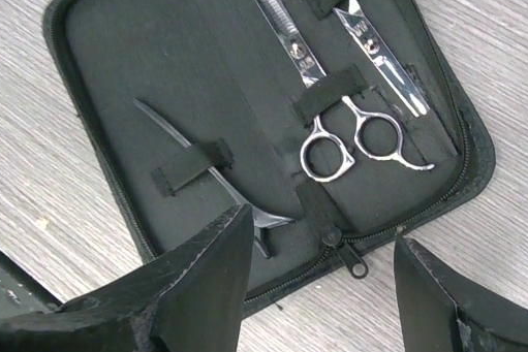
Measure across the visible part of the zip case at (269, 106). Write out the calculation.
Actual size ~ 18.6 cm
Opposite edges: (108, 178), (430, 35)
Apparent size = sqrt((430 - 108)**2 + (178 - 35)**2) = 352 px
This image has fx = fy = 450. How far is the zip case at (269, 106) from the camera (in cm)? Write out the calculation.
Depth = focal length * actual size / apparent size = 450 * 18.6 / 352 = 23.8 cm
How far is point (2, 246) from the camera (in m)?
0.292
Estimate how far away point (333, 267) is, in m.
0.244
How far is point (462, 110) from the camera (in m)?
0.233
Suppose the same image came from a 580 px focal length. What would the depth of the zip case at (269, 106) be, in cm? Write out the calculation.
Depth = focal length * actual size / apparent size = 580 * 18.6 / 352 = 30.6 cm
